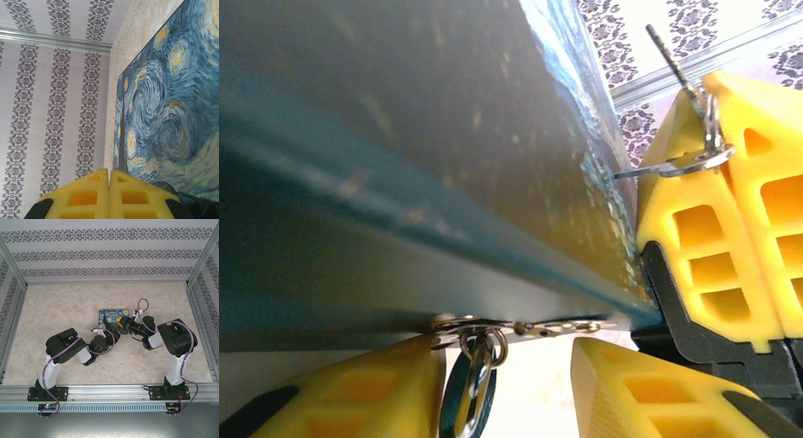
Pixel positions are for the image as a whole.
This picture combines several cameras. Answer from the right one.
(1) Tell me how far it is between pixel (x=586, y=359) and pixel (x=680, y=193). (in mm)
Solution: ~44 millimetres
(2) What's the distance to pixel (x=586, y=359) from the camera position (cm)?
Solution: ~8.0 centimetres
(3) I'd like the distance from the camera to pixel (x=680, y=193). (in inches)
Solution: ~3.3 inches
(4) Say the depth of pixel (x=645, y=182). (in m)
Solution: ~0.094 metres
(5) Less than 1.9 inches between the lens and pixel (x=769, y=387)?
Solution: no
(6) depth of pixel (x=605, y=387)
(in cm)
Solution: ~6.6 centimetres
